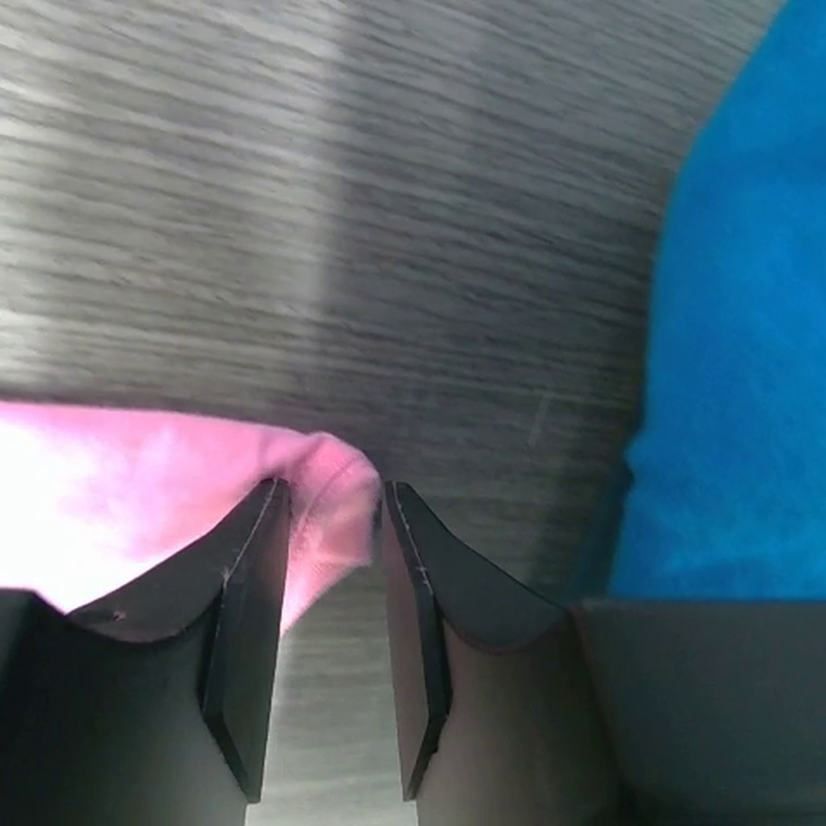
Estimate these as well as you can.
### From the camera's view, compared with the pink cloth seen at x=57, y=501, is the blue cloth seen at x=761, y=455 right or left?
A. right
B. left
A

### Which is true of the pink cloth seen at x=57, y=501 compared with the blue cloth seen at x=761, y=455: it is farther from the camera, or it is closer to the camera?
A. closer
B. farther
B

